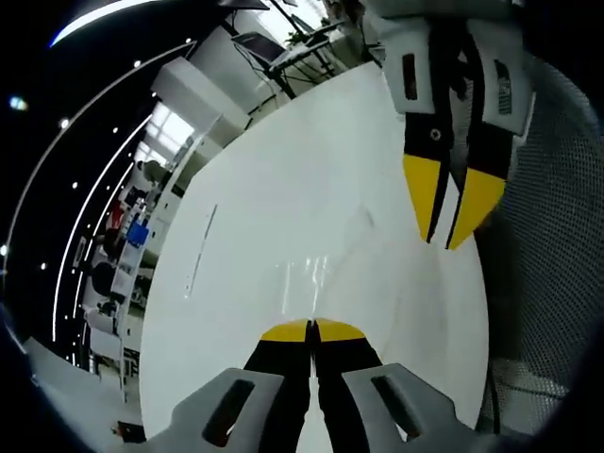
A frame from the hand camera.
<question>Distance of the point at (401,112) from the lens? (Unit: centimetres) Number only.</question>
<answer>8.2</answer>
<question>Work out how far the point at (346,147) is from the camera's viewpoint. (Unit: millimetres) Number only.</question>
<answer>335</answer>
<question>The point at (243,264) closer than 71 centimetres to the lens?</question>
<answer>yes</answer>
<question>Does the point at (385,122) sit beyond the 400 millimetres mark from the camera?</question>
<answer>no</answer>
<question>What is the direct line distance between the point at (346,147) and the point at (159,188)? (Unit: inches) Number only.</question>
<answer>171.8</answer>
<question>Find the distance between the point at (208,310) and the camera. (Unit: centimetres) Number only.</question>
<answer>35.6</answer>
